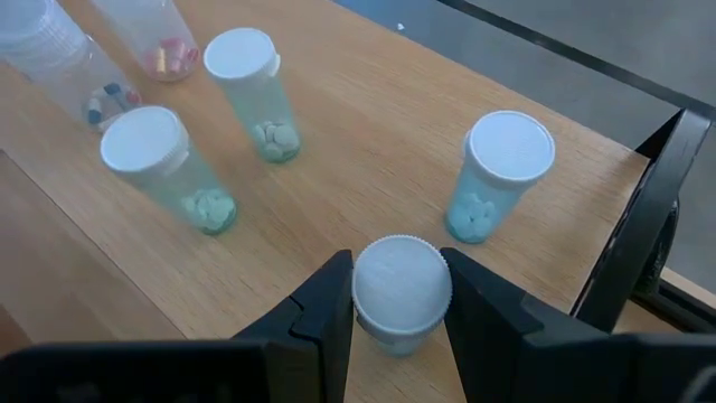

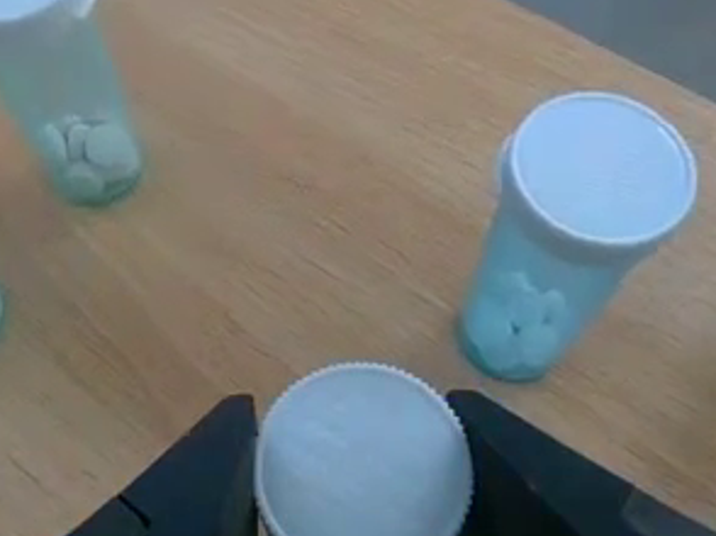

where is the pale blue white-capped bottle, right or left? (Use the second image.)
right
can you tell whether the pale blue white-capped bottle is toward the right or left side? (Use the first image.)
right
